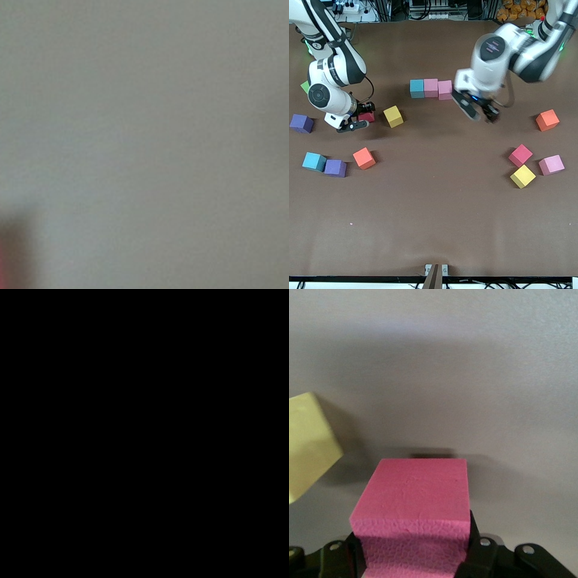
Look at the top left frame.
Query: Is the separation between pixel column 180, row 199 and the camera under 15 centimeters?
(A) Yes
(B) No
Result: B
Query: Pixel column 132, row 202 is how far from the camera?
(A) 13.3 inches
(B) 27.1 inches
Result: A
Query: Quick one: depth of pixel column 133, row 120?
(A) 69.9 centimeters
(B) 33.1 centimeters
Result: B
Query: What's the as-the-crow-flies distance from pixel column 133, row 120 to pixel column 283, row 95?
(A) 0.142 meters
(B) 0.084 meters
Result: B
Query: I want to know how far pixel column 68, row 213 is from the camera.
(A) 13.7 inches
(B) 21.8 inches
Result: A
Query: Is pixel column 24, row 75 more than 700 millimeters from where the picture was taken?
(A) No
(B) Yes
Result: A
